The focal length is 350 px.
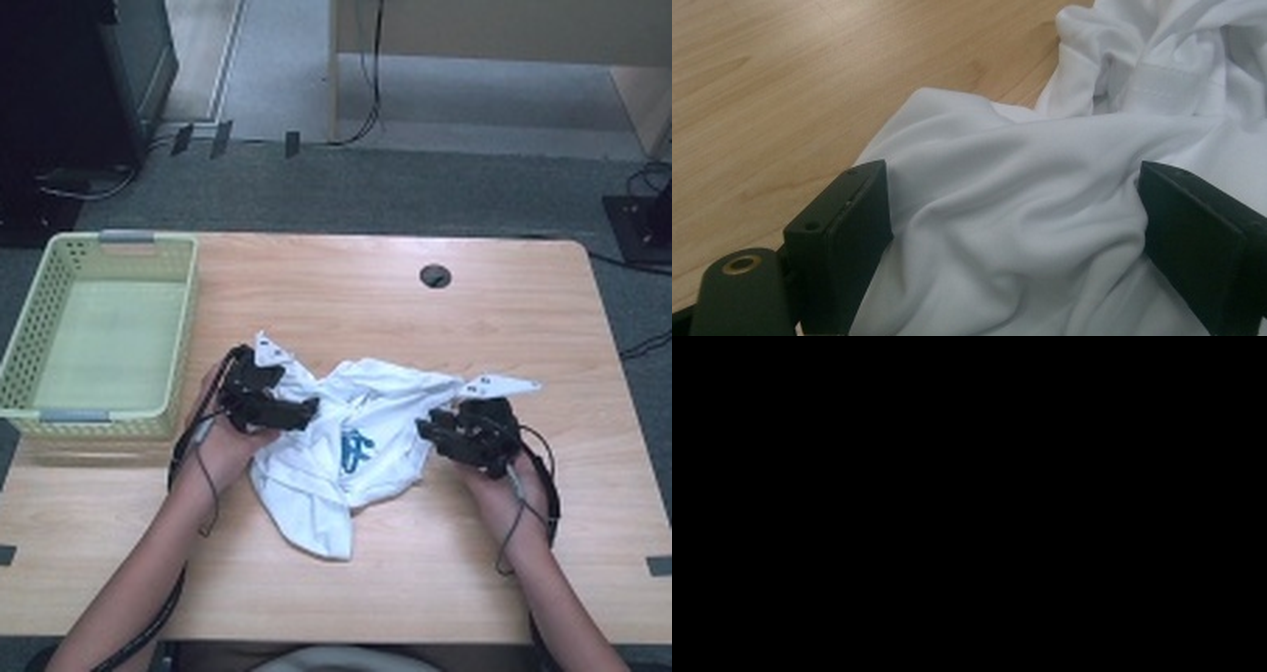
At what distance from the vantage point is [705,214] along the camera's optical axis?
0.12m

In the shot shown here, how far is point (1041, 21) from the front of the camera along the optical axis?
0.15 metres

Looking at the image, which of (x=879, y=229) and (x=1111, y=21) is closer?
(x=879, y=229)

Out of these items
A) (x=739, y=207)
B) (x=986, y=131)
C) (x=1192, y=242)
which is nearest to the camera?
(x=1192, y=242)

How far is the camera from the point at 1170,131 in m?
0.09

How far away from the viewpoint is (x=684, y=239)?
113 millimetres

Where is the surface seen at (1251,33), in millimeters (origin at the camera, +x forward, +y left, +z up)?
(114, -95, 46)

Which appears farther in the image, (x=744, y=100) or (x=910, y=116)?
(x=744, y=100)

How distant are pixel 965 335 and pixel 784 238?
4.6cm

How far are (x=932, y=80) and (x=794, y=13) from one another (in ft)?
0.24

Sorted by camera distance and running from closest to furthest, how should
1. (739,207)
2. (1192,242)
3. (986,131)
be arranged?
(1192,242) < (986,131) < (739,207)

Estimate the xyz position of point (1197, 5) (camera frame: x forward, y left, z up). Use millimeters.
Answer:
(106, -72, 51)

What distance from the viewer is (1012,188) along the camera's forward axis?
89mm

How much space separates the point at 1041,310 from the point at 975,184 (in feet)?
0.12

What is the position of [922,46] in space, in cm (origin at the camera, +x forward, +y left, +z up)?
(14.8, 1.9, 5.1)

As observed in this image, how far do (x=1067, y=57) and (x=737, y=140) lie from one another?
0.394 ft

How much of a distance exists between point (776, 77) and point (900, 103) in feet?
0.17

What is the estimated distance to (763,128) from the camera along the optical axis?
130 millimetres

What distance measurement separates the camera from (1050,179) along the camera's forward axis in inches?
3.51

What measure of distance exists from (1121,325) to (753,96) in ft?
0.48

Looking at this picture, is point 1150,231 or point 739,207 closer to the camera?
point 1150,231

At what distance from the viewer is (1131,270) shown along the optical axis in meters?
0.09

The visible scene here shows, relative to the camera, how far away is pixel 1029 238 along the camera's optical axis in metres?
0.08
